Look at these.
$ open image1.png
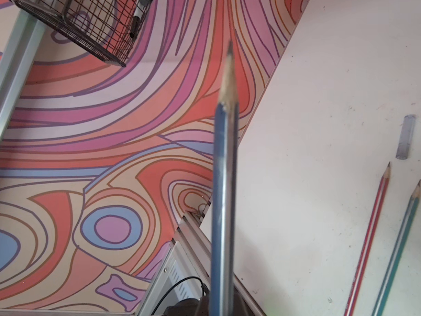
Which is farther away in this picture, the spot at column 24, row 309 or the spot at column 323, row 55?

The spot at column 24, row 309 is further away.

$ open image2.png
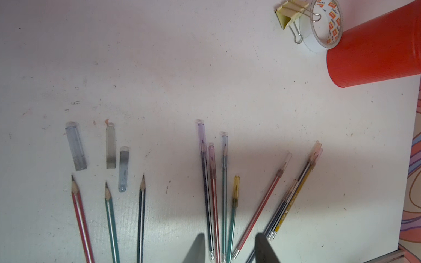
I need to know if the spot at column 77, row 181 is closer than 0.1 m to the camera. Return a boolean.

False

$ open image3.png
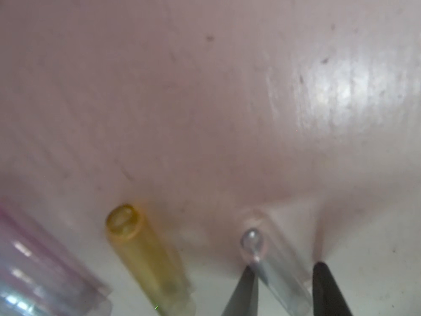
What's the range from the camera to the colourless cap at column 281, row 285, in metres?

The depth is 0.105 m.

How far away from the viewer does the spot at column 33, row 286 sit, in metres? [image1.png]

It's 0.463 m away.

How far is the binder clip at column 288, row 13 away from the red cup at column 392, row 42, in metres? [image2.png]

0.165 m

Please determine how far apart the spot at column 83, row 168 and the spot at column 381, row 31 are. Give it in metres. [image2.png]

I get 0.465 m.

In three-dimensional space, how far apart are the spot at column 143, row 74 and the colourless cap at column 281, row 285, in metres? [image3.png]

I'd say 0.084 m.

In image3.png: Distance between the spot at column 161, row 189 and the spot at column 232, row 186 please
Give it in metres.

About 0.017 m apart.

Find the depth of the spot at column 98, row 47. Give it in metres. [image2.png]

Roughly 0.233 m from the viewpoint.

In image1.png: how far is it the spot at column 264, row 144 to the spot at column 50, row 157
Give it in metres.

About 0.381 m apart.

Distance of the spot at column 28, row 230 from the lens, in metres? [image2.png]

The depth is 0.217 m.

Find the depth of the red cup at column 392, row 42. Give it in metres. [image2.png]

Its depth is about 0.257 m.

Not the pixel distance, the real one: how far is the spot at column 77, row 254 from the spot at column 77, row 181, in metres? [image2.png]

I get 0.083 m.

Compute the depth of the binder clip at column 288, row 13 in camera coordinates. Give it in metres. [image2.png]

That's 0.300 m.

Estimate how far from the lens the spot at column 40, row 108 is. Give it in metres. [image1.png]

Around 0.402 m.

